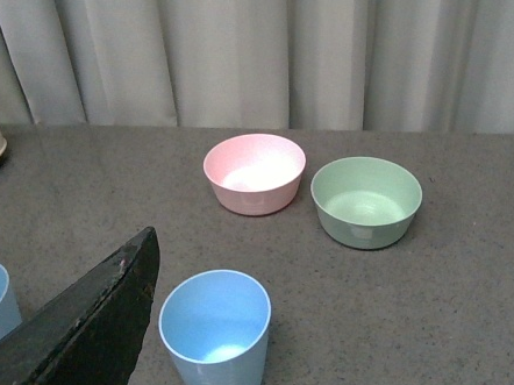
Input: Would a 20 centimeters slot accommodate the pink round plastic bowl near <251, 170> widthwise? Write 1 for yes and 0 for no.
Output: 1
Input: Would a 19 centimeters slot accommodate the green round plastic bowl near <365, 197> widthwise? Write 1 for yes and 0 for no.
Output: 1
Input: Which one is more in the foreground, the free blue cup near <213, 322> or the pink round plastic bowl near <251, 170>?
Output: the free blue cup
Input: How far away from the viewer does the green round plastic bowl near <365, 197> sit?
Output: ~55.1 centimeters
